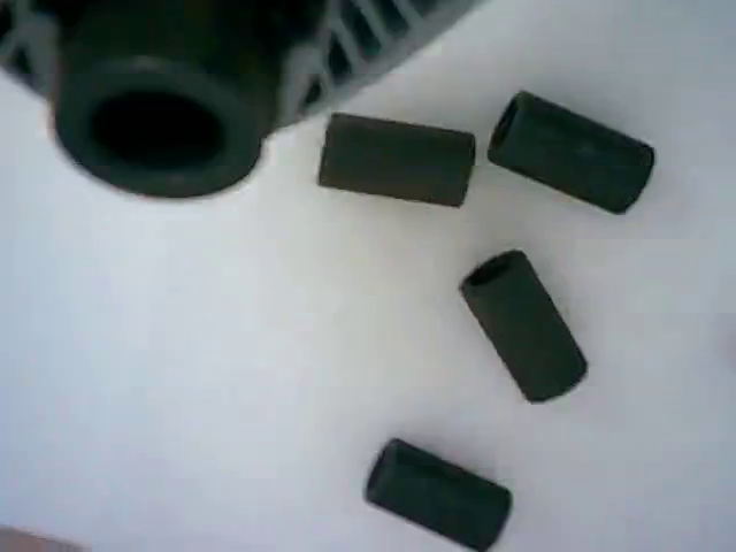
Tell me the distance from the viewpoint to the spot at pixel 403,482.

It's about 22.7 cm away.

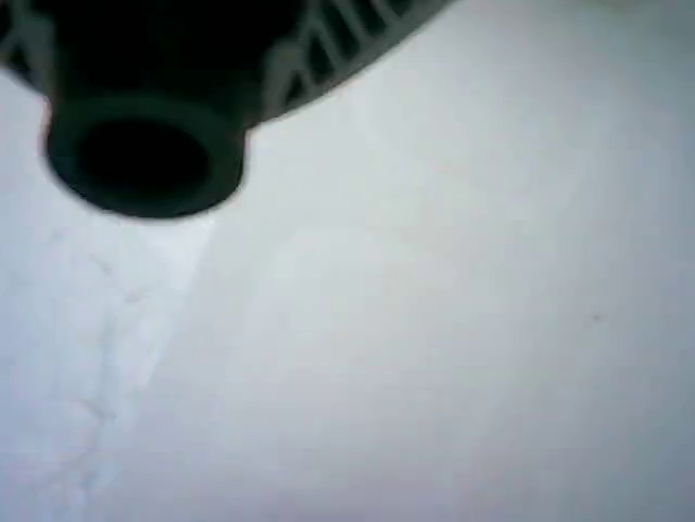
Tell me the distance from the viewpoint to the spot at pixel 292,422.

It's about 25.7 cm away.

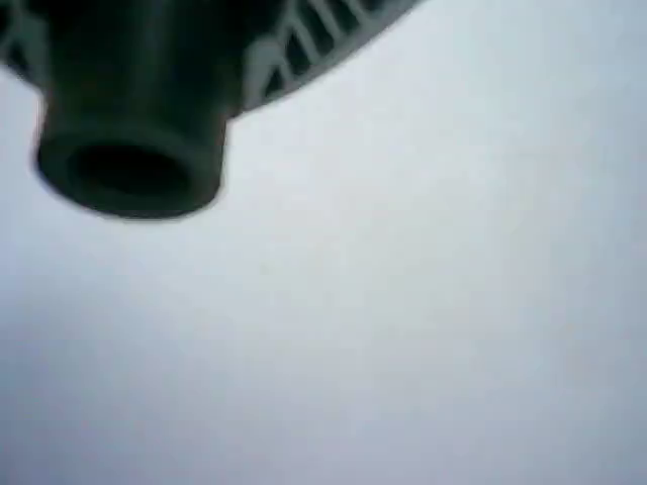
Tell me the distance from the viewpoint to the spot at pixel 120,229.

It's about 16.7 cm away.

